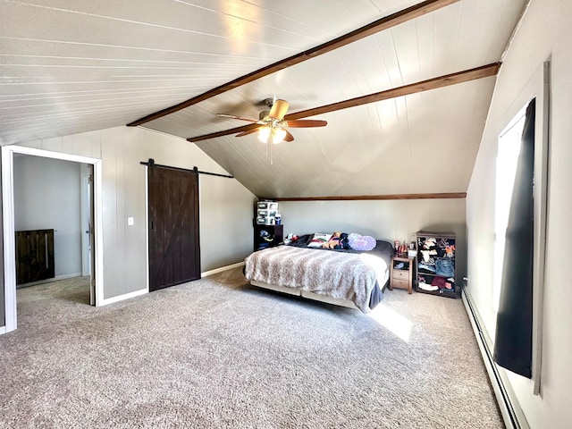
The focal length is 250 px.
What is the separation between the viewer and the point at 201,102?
2.98m

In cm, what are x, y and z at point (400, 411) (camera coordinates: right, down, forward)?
(77, 132, 165)

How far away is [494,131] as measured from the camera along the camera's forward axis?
7.59 ft

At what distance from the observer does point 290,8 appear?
1.34 metres

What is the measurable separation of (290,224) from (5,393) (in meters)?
4.86

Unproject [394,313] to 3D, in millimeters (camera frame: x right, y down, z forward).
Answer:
(1417, 1289, 3205)

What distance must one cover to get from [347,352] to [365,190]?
3.16 meters

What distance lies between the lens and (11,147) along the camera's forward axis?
2.73 metres

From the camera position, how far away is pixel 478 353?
229 cm

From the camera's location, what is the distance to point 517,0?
5.02 ft

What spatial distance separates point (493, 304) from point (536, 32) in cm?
194

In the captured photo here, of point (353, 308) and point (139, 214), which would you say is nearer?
point (353, 308)

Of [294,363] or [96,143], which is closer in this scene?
[294,363]

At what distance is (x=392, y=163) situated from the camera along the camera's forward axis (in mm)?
3861

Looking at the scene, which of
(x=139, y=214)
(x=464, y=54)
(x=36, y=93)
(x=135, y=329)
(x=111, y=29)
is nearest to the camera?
(x=111, y=29)

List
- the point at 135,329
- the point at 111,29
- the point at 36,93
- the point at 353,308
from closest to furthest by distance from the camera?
the point at 111,29, the point at 36,93, the point at 135,329, the point at 353,308

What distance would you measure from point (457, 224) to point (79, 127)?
5600mm

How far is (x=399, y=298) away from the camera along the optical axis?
3.73 metres

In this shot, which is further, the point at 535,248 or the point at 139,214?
the point at 139,214

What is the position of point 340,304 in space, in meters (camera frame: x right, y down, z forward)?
(0.70, 1.16, 3.17)

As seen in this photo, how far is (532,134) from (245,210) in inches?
208

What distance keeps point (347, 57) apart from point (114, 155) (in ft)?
11.4

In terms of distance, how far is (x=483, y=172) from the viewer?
110 inches
